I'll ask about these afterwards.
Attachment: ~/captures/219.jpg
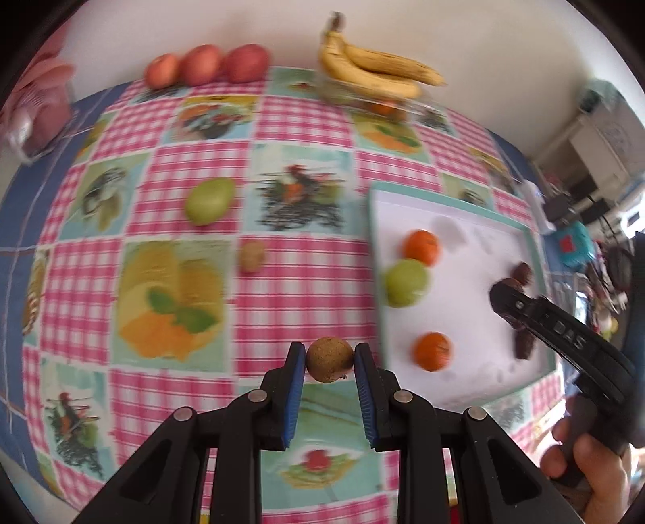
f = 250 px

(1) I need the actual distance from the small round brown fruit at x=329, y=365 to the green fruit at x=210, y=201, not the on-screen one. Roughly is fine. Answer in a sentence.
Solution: The distance is about 6 in.
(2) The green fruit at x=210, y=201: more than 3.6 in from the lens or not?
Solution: yes
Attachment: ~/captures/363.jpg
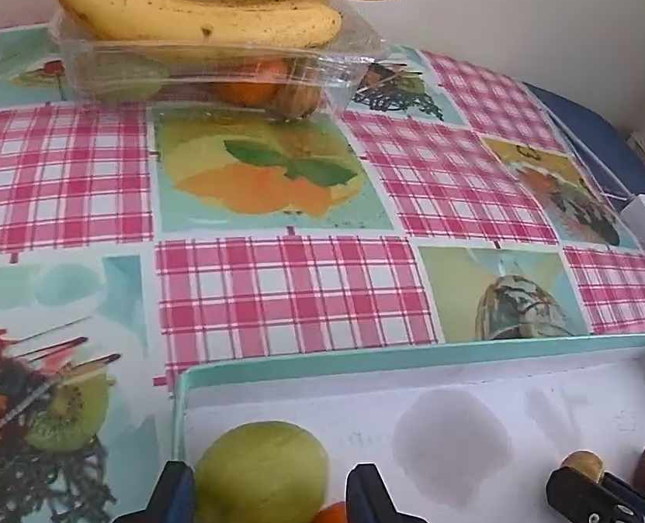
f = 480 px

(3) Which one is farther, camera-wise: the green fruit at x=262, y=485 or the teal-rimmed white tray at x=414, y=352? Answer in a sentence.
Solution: The teal-rimmed white tray is the more distant one.
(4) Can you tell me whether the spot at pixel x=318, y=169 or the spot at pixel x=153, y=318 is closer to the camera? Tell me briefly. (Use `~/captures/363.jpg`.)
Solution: Going with the spot at pixel x=153, y=318.
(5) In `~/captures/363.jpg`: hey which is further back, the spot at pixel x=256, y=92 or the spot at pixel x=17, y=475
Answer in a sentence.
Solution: The spot at pixel x=256, y=92 is the more distant one.
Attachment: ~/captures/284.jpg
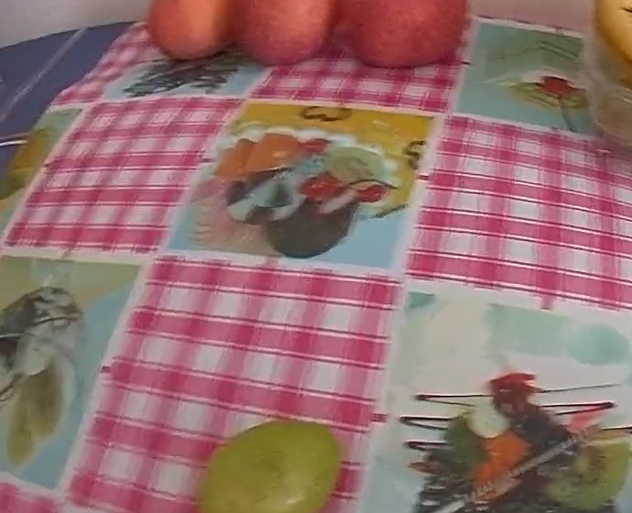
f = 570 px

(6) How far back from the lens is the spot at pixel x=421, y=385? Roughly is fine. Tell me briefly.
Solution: Estimated at 8 in.
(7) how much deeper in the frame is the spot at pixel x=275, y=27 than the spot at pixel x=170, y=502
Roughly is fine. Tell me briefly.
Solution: Roughly 5 in.
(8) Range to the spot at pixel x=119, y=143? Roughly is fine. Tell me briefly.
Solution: 13 in or so.
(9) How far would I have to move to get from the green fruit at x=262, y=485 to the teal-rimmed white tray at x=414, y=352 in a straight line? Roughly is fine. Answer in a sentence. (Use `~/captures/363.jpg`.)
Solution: I'd say 3 in.
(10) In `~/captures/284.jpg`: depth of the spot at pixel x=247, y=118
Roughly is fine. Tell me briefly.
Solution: Approximately 13 in.
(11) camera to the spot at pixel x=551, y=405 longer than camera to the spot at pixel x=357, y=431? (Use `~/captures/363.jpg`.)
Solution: yes
